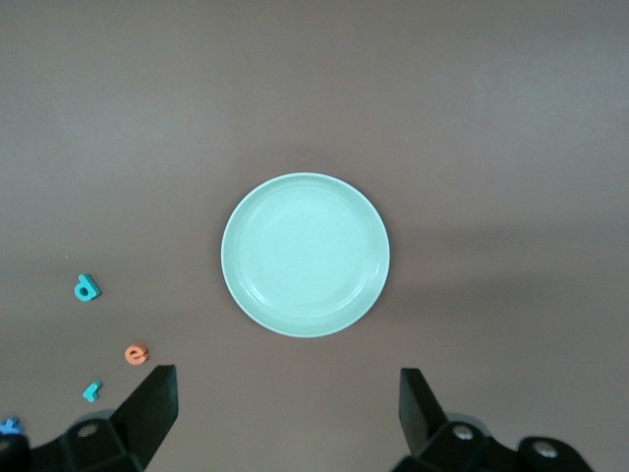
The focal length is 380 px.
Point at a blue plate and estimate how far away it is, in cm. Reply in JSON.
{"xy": [305, 251], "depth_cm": 46.7}
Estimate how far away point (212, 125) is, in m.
0.444
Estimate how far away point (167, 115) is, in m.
0.442
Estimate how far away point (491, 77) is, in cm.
43.4
